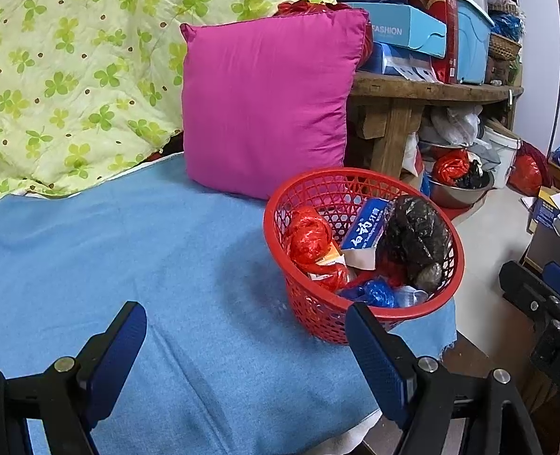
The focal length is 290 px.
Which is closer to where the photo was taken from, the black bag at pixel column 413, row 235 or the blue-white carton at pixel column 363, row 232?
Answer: The black bag.
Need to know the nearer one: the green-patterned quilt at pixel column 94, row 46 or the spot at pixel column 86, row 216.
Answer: The spot at pixel column 86, row 216.
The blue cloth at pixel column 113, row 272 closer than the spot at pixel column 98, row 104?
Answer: Yes.
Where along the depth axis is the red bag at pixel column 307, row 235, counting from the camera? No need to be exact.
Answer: 0.32 m.
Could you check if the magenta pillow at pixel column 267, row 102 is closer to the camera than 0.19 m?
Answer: No.
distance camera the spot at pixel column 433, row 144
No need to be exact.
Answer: 1.17 m.
